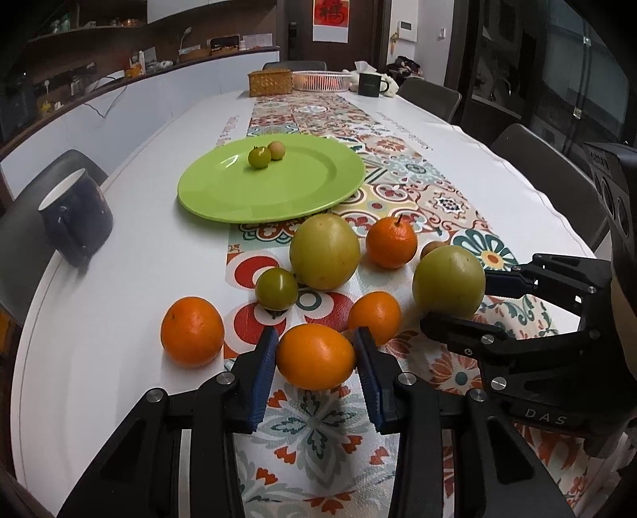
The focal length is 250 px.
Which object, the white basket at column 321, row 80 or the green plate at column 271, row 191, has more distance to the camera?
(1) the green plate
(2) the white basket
(2)
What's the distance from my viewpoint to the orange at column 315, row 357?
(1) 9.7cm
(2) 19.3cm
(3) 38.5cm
(1)
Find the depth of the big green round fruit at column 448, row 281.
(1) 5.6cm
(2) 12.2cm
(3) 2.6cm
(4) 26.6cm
(2)
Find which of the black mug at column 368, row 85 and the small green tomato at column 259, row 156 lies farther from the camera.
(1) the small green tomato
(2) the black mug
(2)
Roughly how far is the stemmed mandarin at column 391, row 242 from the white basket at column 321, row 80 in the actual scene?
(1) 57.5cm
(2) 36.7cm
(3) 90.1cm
(3)
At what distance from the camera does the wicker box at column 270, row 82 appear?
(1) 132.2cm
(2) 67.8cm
(2)
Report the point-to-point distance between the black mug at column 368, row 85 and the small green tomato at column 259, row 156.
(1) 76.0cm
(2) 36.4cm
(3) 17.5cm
(1)
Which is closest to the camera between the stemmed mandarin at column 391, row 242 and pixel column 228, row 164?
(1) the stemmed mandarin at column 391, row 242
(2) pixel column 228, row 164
(1)
